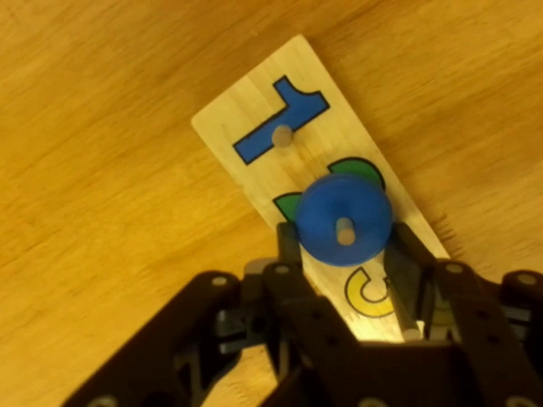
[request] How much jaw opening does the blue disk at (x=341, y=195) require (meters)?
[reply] My estimate is 0.04 meters.
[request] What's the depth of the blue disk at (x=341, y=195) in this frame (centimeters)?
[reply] It's about 16 centimeters away.
